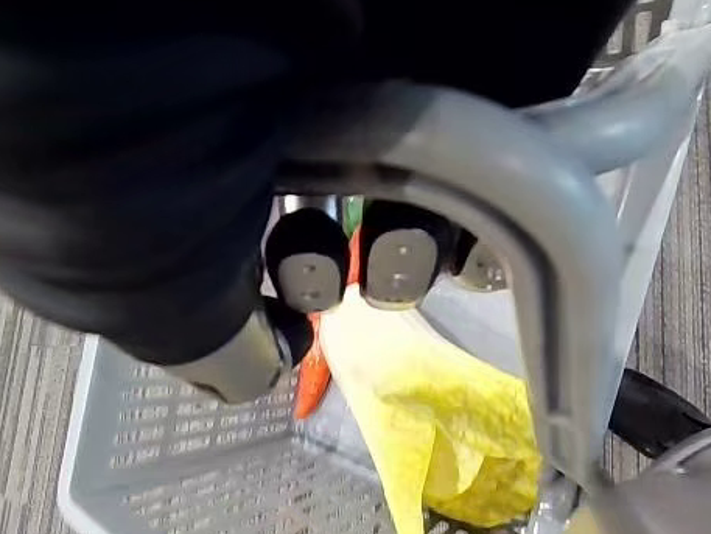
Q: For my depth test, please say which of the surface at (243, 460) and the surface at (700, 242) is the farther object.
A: The surface at (700, 242)
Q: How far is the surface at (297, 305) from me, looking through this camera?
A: 10.8 cm
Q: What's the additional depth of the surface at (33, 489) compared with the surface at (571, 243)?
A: 80.1 cm
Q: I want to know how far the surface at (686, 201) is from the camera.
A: 53.6 cm
